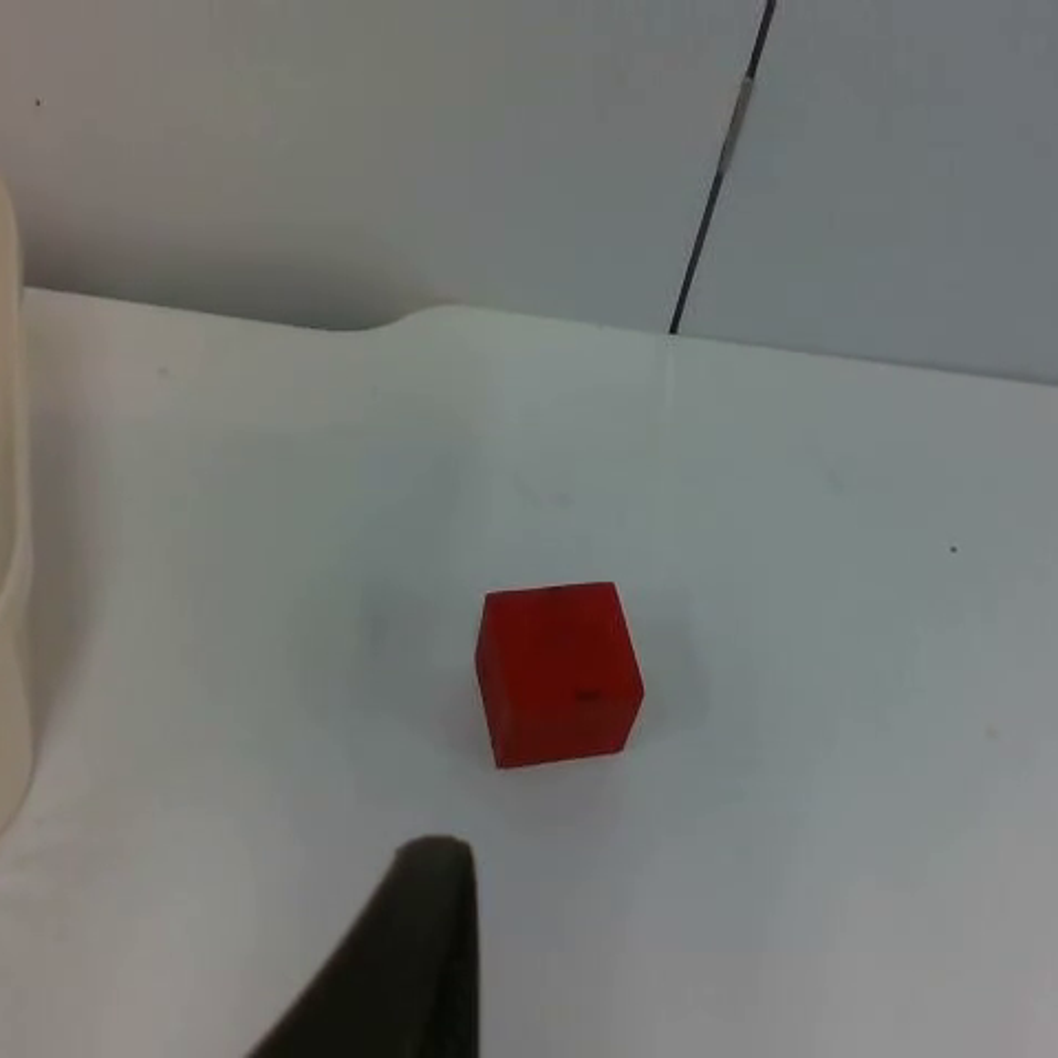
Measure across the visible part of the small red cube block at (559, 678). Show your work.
True span ~ 6.6 cm
Endpoints: (547, 586), (571, 758)
Span in pixels = sqrt((571 - 547)**2 + (758 - 586)**2) = 174 px
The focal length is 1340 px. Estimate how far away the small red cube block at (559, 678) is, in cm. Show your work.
Depth = focal length * true span / span in pixels = 1340 * 6.6 / 174 = 50.8 cm
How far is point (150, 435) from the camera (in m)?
0.58
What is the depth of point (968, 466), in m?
0.63
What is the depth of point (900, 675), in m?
0.56
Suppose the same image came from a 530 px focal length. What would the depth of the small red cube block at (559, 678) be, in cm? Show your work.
Depth = focal length * true span / span in pixels = 530 * 6.6 / 174 = 20.1 cm
